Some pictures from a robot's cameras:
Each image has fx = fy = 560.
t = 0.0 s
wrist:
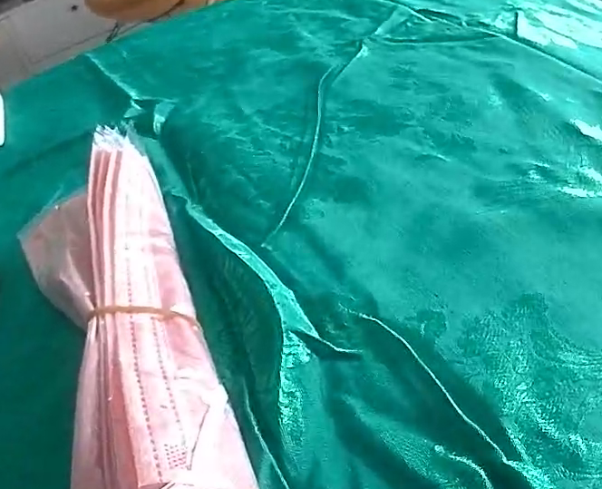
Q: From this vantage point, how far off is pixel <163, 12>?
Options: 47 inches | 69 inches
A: 69 inches
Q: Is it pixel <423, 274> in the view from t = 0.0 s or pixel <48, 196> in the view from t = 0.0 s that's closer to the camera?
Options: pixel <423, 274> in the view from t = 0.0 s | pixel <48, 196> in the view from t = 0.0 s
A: pixel <423, 274> in the view from t = 0.0 s
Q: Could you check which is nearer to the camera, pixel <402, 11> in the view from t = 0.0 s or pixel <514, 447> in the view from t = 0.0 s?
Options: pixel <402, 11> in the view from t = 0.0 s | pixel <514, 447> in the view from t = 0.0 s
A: pixel <514, 447> in the view from t = 0.0 s
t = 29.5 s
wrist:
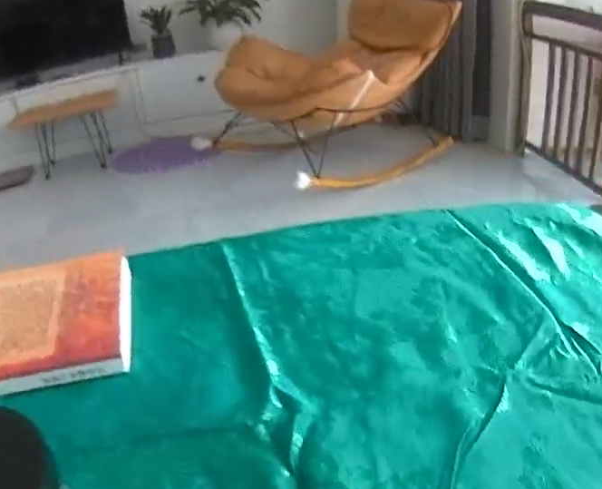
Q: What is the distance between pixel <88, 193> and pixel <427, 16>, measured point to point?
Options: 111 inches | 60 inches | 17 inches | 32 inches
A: 60 inches
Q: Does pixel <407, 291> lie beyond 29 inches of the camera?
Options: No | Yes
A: No
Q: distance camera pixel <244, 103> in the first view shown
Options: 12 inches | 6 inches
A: 12 inches
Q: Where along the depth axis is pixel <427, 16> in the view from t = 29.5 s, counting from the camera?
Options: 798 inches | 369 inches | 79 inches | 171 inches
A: 79 inches
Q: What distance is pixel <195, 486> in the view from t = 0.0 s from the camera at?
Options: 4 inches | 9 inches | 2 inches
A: 4 inches
